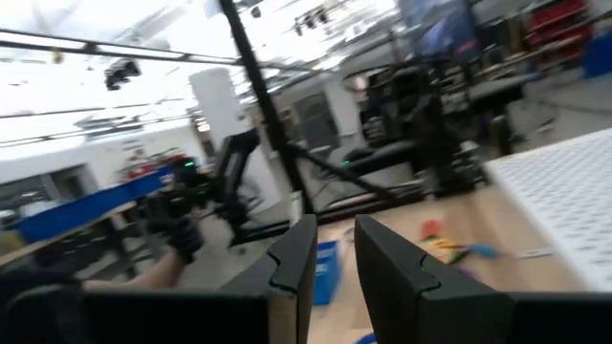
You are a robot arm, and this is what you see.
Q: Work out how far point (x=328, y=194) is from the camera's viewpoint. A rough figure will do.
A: 0.9 m
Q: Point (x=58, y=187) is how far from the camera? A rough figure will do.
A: 3.8 m
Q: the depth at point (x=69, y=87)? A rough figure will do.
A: 4.0 m
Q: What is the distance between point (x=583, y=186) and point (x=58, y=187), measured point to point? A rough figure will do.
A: 4.8 m
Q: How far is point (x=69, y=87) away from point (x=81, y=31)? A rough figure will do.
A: 0.9 m
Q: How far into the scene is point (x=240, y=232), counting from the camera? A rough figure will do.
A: 1.0 m
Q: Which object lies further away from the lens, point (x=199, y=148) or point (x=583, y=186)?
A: point (x=199, y=148)
